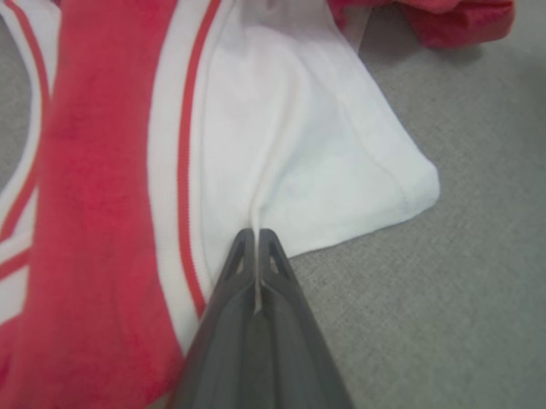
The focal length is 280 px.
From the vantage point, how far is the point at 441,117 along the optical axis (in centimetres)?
15.5

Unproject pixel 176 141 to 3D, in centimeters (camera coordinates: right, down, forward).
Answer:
(-3.4, -2.2, 9.7)

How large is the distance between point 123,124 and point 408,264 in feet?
0.381

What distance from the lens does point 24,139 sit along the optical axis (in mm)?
87

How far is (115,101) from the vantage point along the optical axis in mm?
95

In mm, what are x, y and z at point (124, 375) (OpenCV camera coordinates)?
(-40, 46, 70)

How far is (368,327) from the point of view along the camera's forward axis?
0.307ft

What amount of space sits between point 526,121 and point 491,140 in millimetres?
48

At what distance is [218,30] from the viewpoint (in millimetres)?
116

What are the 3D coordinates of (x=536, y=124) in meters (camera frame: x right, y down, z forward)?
(0.174, -0.053, 0.186)

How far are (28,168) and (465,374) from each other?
163 mm

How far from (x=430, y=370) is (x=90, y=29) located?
6.76 inches

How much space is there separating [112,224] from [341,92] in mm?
107

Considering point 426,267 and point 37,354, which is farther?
point 426,267

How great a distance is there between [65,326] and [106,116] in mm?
66

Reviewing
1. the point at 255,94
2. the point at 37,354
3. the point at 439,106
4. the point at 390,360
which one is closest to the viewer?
the point at 37,354

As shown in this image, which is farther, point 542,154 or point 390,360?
point 542,154

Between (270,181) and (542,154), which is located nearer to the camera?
(270,181)

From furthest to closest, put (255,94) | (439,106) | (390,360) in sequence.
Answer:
(439,106) > (255,94) > (390,360)

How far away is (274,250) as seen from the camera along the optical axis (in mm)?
88

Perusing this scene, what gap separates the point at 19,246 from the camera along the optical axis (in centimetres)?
7.3

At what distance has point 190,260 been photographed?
0.085 m

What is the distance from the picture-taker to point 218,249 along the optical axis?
3.53 inches
